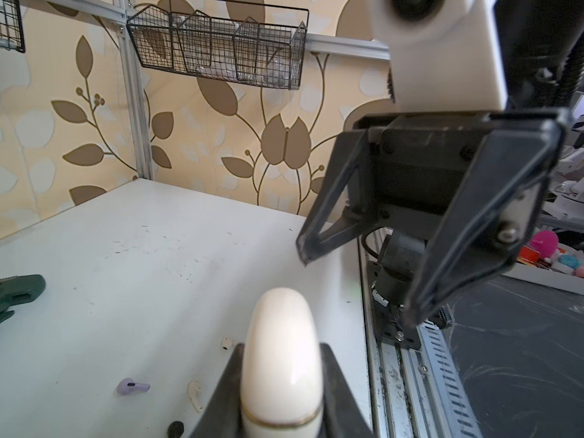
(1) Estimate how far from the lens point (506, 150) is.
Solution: Its depth is about 9.9 centimetres.
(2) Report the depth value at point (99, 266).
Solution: Its depth is about 43.5 centimetres.
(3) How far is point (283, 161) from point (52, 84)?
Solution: roughly 55.9 centimetres
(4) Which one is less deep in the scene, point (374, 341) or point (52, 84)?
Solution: Point (374, 341) is closest.
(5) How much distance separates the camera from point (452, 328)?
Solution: Maybe 43.9 centimetres.
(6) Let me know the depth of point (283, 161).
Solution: Its depth is about 73.8 centimetres.
